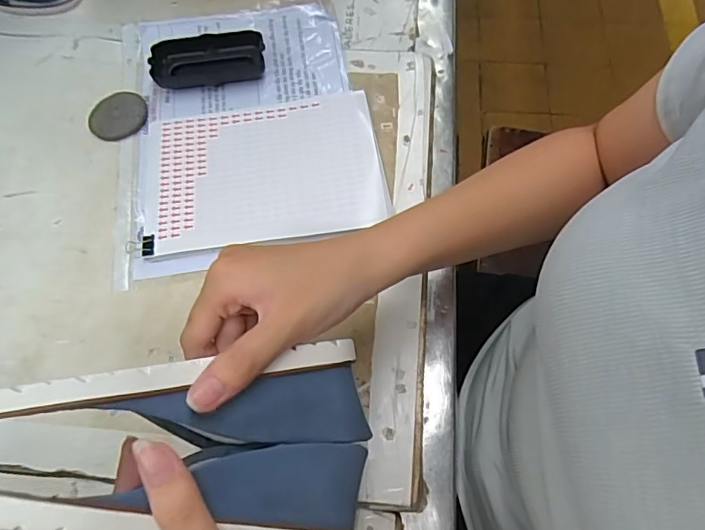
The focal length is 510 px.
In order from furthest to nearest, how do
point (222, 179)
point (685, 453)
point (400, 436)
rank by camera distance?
point (222, 179), point (400, 436), point (685, 453)

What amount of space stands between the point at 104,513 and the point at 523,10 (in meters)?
1.868

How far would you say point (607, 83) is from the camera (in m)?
1.513

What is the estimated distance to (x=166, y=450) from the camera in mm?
214

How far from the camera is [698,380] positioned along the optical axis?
183 millimetres

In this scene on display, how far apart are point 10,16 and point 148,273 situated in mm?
381

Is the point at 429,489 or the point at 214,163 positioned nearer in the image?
the point at 429,489

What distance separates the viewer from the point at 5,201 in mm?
463

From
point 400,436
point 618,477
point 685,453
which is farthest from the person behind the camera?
point 400,436

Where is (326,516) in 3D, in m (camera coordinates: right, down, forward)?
(-0.013, 0.124, 0.252)

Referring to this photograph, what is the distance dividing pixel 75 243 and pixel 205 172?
0.415 ft

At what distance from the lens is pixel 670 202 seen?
0.215m

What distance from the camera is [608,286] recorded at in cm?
22.1

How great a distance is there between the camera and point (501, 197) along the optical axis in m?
0.345

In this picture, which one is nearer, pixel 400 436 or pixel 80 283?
pixel 400 436

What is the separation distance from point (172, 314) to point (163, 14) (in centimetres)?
36.7

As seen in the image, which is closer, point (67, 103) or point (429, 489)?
point (429, 489)

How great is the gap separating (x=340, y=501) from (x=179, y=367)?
10.5 cm

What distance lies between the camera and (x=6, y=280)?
43.1cm

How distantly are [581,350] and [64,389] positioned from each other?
226 mm

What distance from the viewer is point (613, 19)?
1640 millimetres

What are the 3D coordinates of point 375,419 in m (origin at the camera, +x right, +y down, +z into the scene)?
(0.017, 0.112, 0.372)

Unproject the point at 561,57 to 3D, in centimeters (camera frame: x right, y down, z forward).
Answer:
(64.7, -64.2, 157.7)
